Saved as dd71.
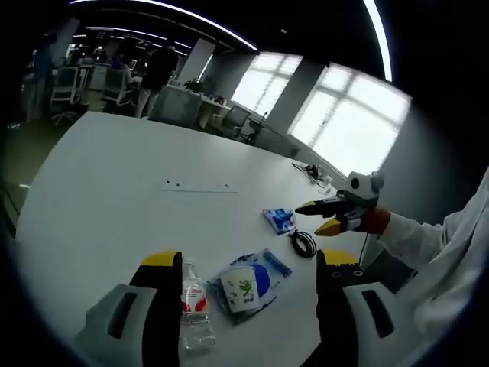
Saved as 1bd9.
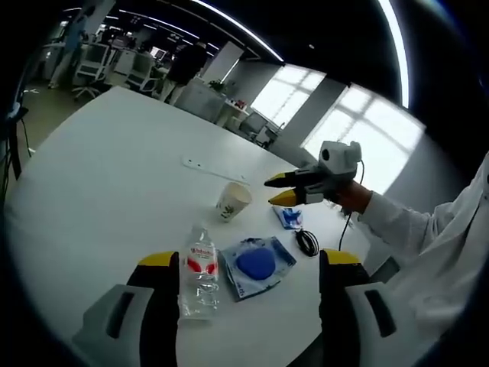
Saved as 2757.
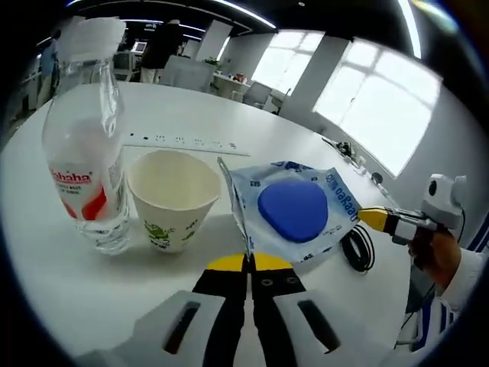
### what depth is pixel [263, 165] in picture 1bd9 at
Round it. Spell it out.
Ninety-eight centimetres.

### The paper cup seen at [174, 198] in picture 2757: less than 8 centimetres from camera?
No.

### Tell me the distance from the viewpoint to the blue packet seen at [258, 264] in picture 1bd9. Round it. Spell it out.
Thirty-two centimetres.

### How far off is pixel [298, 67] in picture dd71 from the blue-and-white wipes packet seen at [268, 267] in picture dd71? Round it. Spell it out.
Three hundred seventy-three centimetres.

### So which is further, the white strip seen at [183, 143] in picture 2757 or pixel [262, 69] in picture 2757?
Pixel [262, 69] in picture 2757.

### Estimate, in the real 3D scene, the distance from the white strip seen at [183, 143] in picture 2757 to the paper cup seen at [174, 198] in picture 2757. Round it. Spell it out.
Eighteen centimetres.

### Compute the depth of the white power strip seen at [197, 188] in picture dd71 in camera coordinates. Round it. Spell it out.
Fifty-one centimetres.

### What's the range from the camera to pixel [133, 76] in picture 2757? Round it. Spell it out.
One hundred fifty-five centimetres.

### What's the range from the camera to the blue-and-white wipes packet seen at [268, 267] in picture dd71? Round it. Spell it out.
Thirty-six centimetres.

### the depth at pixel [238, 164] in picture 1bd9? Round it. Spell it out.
Seventy-three centimetres.

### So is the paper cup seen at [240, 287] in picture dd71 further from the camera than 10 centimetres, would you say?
Yes.

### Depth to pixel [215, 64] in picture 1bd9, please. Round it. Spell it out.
Four hundred forty-eight centimetres.

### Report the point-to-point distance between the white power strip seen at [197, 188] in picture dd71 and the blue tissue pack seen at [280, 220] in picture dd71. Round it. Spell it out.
Thirty-one centimetres.

